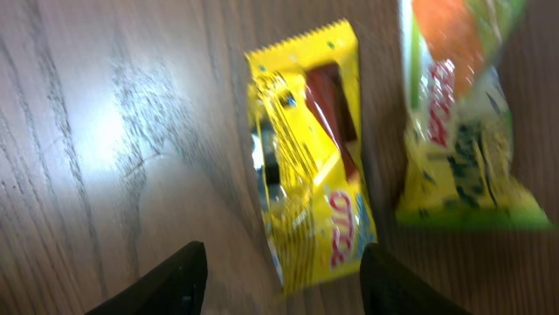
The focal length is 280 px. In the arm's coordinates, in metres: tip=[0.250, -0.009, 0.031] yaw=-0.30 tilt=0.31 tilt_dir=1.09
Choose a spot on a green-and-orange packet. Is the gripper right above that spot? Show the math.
Green-and-orange packet: at (458, 131)
Where the gripper would land: (275, 224)
Gap right in the picture ~ 0.074 m
Gap up in the picture ~ 0.042 m
Picture right, in the arm's axes = (cos(yaw), sin(yaw)) = (cos(-0.30), sin(-0.30)) = (0.955, -0.296)
Picture up, in the arm's axes = (-sin(yaw), cos(yaw)) = (0.296, 0.955)
Move = gap right * picture right + gap up * picture up = 0.074 * (0.955, -0.296) + 0.042 * (0.296, 0.955) = (0.083, 0.018) m
New position = tip + move = (0.250, -0.009) + (0.083, 0.018) = (0.333, 0.009) m
Distance to move = sqrt(0.083**2 + 0.018**2) = 0.085 m
Lined up (within 0.02 m)? 0.085 >= 0.02, so no
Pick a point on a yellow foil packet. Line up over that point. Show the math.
Yellow foil packet: at (306, 157)
Where the gripper would land: (275, 224)
Gap right in the picture ~ 0.011 m
Gap up in the picture ~ 0.031 m
Picture right, in the arm's axes = (cos(yaw), sin(yaw)) = (cos(-0.30), sin(-0.30)) = (0.955, -0.296)
Picture up, in the arm's axes = (-sin(yaw), cos(yaw)) = (0.296, 0.955)
Move = gap right * picture right + gap up * picture up = 0.011 * (0.955, -0.296) + 0.031 * (0.296, 0.955) = (0.020, 0.026) m
New position = tip + move = (0.250, -0.009) + (0.020, 0.026) = (0.270, 0.017) m
Distance to move = sqrt(0.020**2 + 0.026**2) = 0.033 m
Lined up before moving (within 0.02 m)? 0.033 >= 0.02, so no
